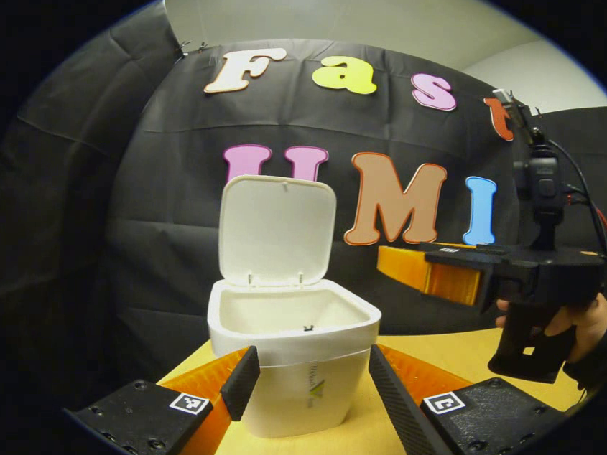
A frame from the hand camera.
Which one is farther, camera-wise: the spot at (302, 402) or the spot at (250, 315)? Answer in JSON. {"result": "spot at (250, 315)"}
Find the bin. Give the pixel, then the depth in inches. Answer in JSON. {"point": [294, 357], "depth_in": 7.1}
